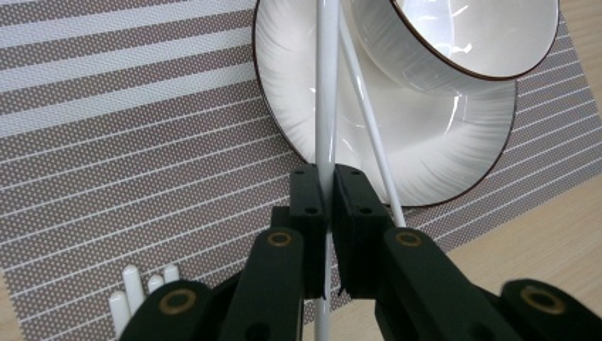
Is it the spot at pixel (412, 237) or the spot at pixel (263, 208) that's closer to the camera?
spot at pixel (412, 237)
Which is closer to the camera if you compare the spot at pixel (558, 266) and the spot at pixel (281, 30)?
spot at pixel (281, 30)
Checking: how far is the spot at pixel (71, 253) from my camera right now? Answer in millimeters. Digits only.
155
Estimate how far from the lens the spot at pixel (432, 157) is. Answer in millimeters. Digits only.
208
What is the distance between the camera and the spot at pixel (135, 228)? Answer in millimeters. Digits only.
164
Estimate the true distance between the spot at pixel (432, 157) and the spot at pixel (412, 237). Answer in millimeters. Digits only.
152
